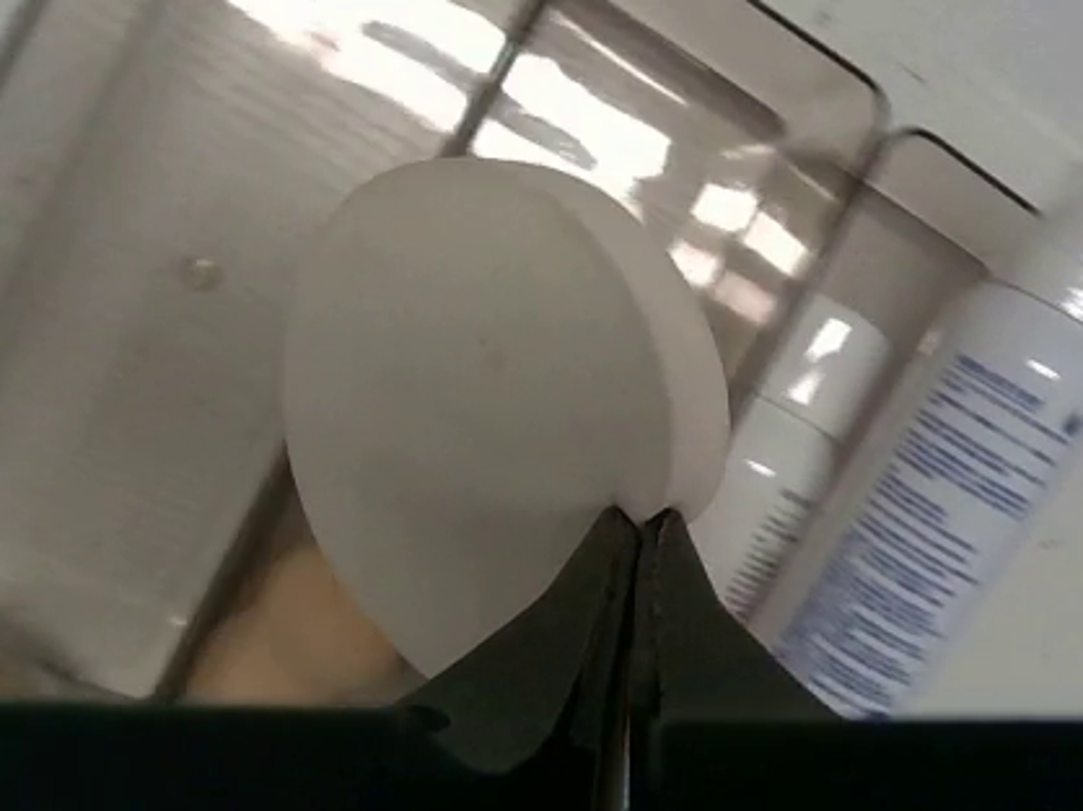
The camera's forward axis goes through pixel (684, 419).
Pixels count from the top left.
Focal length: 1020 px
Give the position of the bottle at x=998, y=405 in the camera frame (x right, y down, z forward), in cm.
(6.8, -0.3, 22.0)
